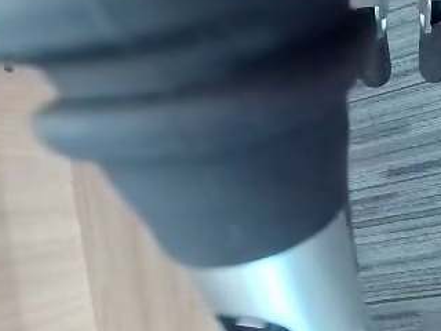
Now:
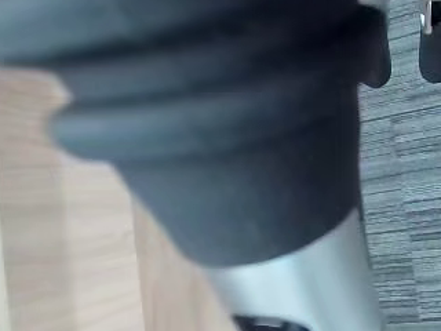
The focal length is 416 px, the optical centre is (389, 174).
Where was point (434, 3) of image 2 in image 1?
on the gripper
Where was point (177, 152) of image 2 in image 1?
on the gripper
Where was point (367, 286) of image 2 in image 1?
on the gripper
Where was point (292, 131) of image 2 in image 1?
on the gripper
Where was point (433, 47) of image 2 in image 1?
on the gripper
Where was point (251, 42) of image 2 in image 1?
on the gripper
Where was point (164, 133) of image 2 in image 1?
on the gripper
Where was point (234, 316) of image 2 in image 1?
on the gripper
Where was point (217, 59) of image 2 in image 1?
on the gripper
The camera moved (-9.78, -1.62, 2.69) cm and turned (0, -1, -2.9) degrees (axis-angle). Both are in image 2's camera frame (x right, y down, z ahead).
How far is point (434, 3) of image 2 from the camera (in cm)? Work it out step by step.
In image 1: it moves with the camera, so can't triangulate
Depth by eye ≈ 15.8 cm
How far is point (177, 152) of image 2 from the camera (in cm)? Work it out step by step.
In image 1: it moves with the camera, so can't triangulate
Depth by eye ≈ 4.9 cm
